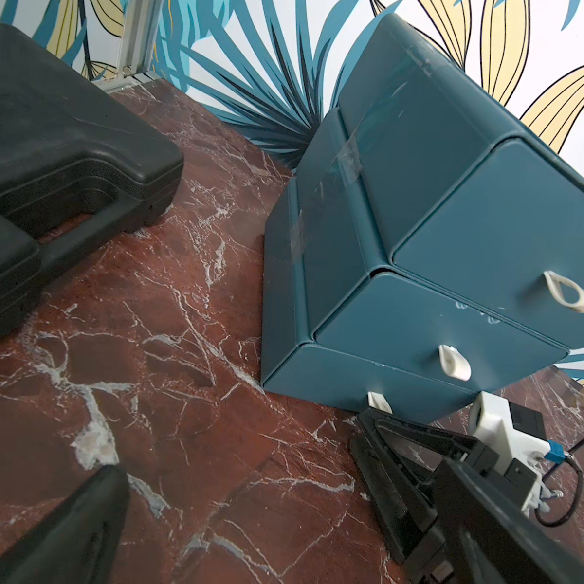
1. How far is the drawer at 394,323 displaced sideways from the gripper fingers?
Right 0.068m
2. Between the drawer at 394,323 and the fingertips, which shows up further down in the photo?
The fingertips
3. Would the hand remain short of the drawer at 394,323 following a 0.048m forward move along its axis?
Yes
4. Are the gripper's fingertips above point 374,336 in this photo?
No
